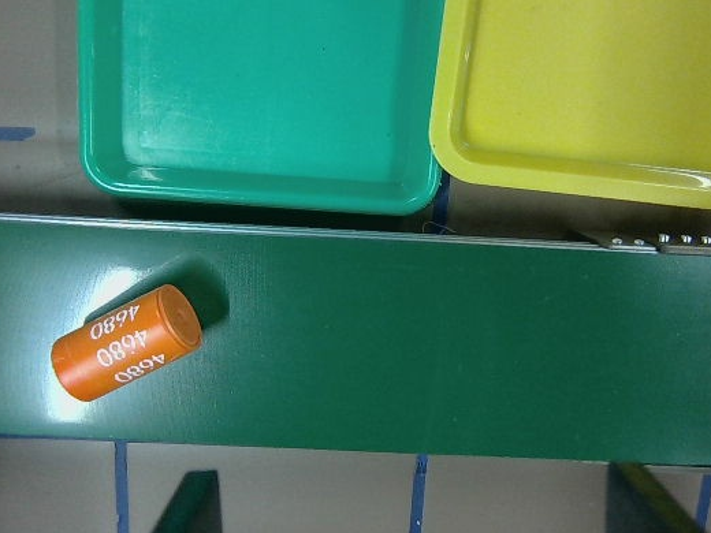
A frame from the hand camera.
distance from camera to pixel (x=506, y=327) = 41.8 cm.
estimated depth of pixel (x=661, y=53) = 44.4 cm.
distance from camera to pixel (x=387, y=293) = 41.4 cm.
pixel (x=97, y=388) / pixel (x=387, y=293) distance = 19.5 cm.
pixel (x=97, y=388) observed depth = 40.9 cm.
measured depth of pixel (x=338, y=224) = 47.3 cm.
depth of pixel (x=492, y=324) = 41.8 cm.
